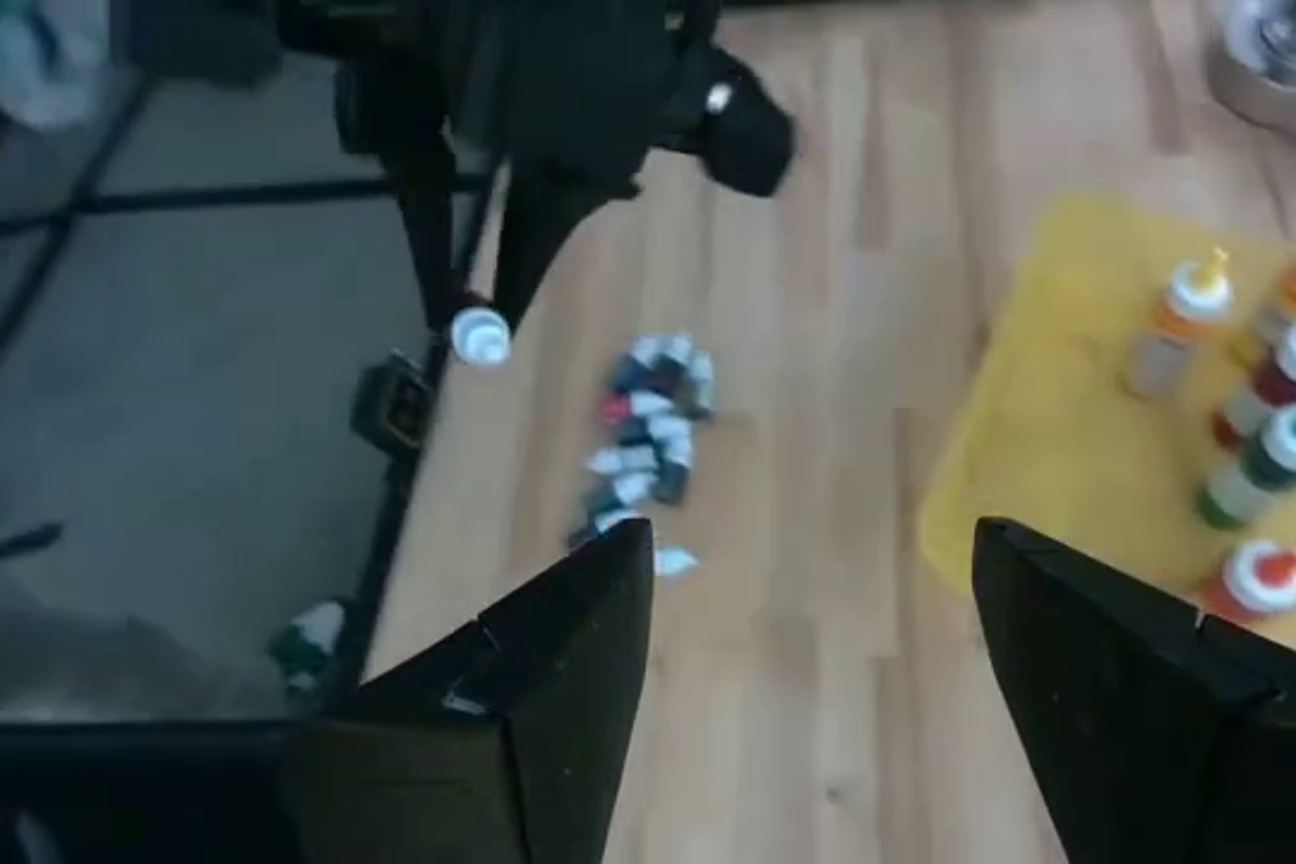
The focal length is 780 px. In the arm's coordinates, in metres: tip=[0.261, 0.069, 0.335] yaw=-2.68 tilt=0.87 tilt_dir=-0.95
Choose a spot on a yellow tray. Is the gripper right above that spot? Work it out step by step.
Yellow tray: at (1083, 459)
Spot straight below the gripper: (898, 770)
Error right in the image ≈ 0.125 m
Error up in the image ≈ 0.172 m
Image right, in the arm's axes = (cos(yaw), sin(yaw)) = (cos(-2.68), sin(-2.68)) = (-0.895, -0.445)
Image up, in the arm's axes = (-sin(yaw), cos(yaw)) = (0.445, -0.895)
Move = error right * image right + error up * image up = 0.125 * (-0.895, -0.445) + 0.172 * (0.445, -0.895) = (-0.035, -0.210) m
New position = tip + move = (0.261, 0.069) + (-0.035, -0.210) = (0.226, -0.141) m
Length of the move = sqrt((-0.035)^2 + (-0.210)^2) = 0.213 m
Lined up (within 0.02 m)? 0.213 >= 0.02, so no
